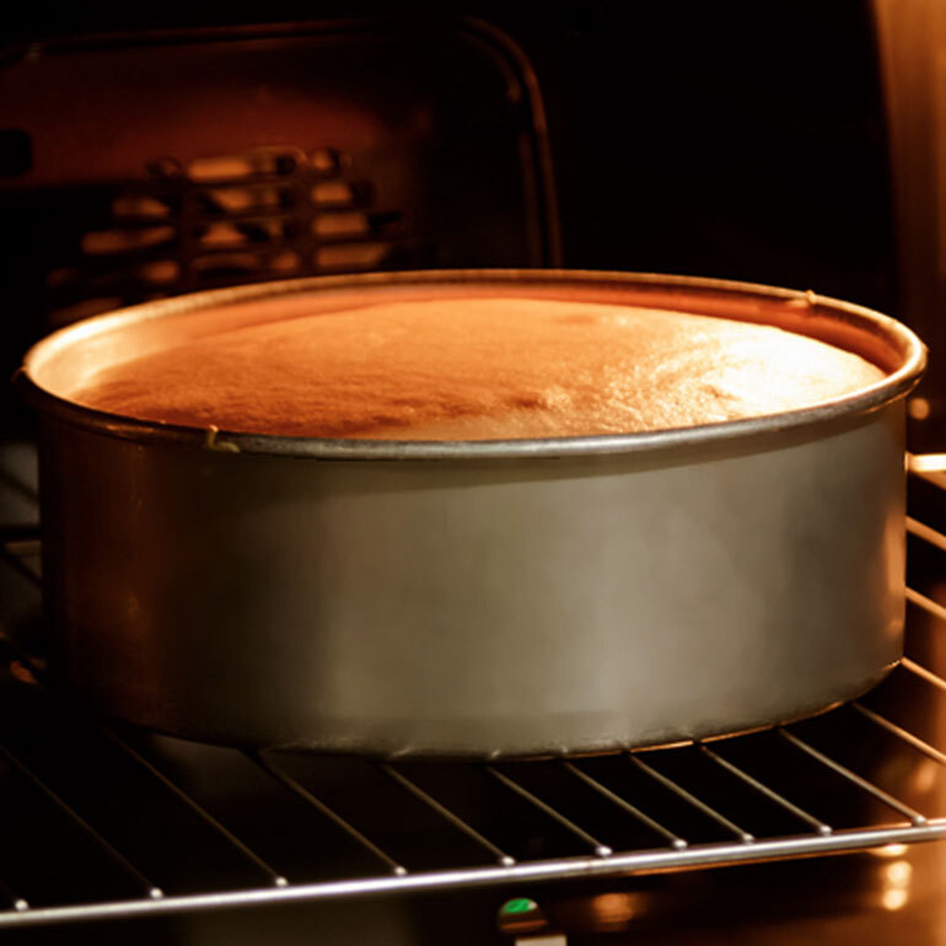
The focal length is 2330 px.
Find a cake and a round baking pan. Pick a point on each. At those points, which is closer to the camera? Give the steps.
Cake: at (478, 374), depth ≈ 58.2 cm
Round baking pan: at (472, 547), depth ≈ 49.4 cm
Comparison: 49.4 < 58.2
Answer: round baking pan
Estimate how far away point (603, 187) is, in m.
0.73
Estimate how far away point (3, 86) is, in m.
0.64
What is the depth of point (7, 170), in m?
0.65
